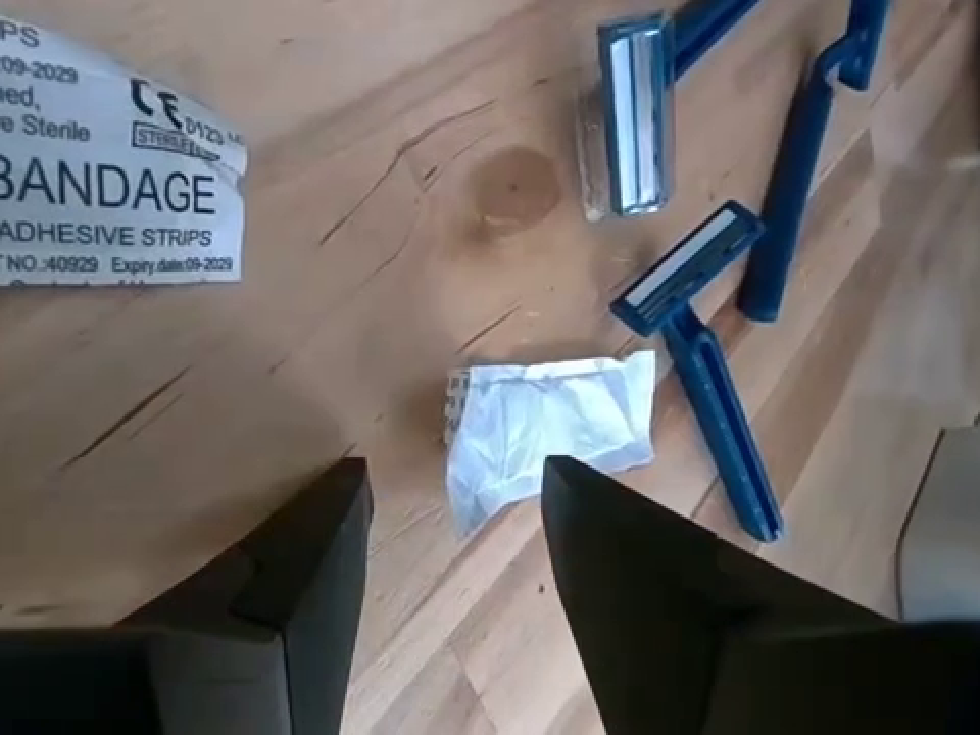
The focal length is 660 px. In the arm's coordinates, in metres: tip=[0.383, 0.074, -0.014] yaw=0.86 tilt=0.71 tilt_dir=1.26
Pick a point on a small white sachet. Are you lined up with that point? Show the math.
Small white sachet: pixel (548, 429)
Going straight down, the gripper lands at: (463, 479)
Gap right in the image ≈ 0.018 m
Gap up in the image ≈ 0.006 m
Image right, in the arm's axes = (cos(yaw), sin(yaw)) = (cos(0.86), sin(0.86)) = (0.652, 0.758)
Image up, in the arm's axes = (-sin(yaw), cos(yaw)) = (-0.758, 0.652)
Move = gap right × image right + gap up × image up = 0.018 × (0.652, 0.758) + 0.006 × (-0.758, 0.652) = (0.007, 0.018) m
New position = tip + move = (0.383, 0.074) + (0.007, 0.018) = (0.390, 0.092) m
Length of the move = √(0.007² + 0.018²) = 0.019 m
Lined up (within 0.02 m)? 0.019 < 0.02, so yes
